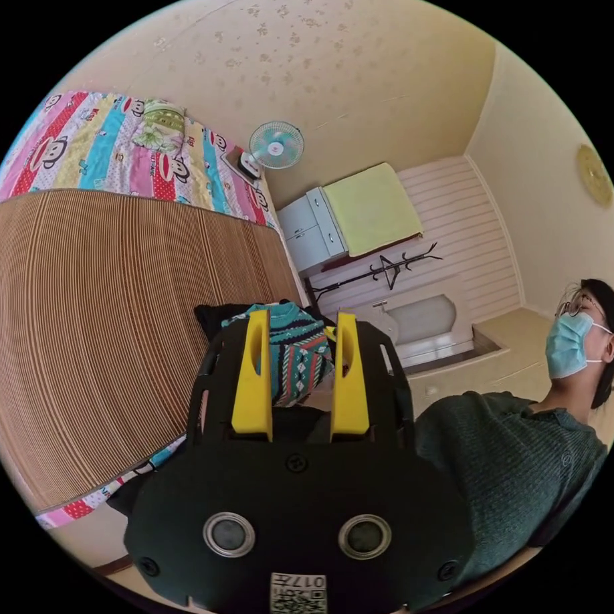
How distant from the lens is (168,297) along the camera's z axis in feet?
1.489

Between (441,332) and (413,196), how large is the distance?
1.708 metres

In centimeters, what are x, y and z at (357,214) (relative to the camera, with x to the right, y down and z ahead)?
(54.4, -100.5, 186.2)

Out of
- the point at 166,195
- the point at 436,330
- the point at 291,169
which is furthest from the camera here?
the point at 436,330

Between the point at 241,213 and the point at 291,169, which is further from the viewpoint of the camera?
the point at 291,169

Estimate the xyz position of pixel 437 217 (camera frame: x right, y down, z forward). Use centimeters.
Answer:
(153.7, -108.4, 177.6)

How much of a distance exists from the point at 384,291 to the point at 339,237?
91.3 centimetres

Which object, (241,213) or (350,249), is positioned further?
(350,249)

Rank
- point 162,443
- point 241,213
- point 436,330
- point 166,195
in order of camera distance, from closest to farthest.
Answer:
1. point 162,443
2. point 166,195
3. point 241,213
4. point 436,330

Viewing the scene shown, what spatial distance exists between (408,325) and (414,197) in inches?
62.65

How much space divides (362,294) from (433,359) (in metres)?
1.297

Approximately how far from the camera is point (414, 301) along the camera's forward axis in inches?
83.79

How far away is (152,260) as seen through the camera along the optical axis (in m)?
0.426

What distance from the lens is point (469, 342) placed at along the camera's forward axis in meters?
1.825

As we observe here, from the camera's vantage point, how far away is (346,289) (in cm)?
240.6

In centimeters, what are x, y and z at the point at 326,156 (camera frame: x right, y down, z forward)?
(17.1, -135.7, 137.8)

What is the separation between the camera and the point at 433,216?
5.877 feet

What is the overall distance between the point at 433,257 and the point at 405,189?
877mm

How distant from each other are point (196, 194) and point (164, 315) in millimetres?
539

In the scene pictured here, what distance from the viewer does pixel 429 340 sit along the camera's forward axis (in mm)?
2105

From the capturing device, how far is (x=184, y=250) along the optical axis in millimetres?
534

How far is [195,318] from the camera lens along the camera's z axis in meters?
0.520

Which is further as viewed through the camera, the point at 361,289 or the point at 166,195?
the point at 361,289
